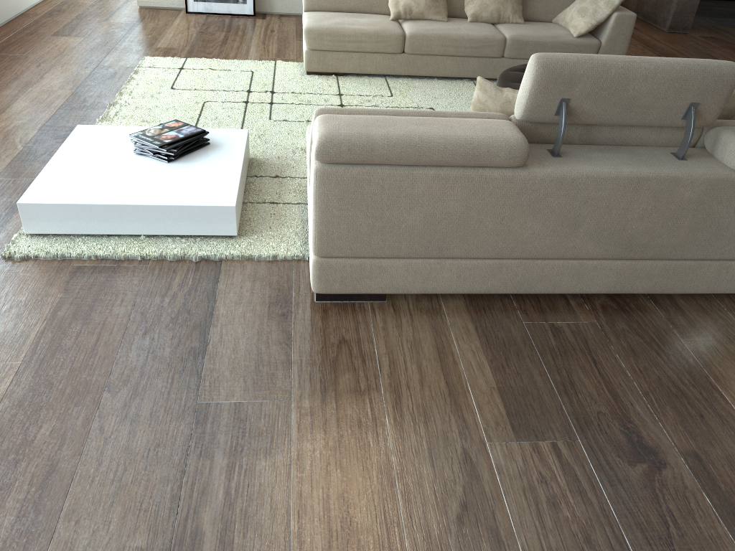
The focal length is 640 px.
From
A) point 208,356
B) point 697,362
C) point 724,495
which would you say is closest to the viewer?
point 724,495

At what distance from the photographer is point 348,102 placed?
4462 millimetres

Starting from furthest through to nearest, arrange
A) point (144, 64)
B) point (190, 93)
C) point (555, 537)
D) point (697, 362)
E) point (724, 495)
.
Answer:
1. point (144, 64)
2. point (190, 93)
3. point (697, 362)
4. point (724, 495)
5. point (555, 537)

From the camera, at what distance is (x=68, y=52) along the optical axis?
5.11m

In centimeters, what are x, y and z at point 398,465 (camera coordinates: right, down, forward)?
(9, 56, 187)

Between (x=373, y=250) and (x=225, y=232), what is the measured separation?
79 centimetres

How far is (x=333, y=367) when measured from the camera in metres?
2.21

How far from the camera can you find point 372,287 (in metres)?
2.48

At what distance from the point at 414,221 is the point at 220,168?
3.88 ft

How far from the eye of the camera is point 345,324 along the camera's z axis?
2.42 metres

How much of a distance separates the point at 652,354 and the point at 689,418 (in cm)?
33

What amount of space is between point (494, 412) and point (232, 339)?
95 cm

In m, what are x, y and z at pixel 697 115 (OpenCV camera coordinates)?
(1.25, -0.61, 2.41)

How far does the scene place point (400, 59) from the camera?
194 inches

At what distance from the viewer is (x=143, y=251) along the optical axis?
271 centimetres

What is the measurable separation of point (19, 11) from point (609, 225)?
5.99 m

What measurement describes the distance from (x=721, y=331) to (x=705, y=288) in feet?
0.65

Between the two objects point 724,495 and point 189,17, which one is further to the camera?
point 189,17

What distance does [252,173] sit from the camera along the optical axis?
11.2ft

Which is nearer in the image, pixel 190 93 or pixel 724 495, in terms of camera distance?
pixel 724 495

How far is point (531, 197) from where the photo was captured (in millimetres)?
2325

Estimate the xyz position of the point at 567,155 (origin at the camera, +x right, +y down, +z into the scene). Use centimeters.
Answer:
(76, -45, 241)

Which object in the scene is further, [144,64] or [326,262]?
[144,64]
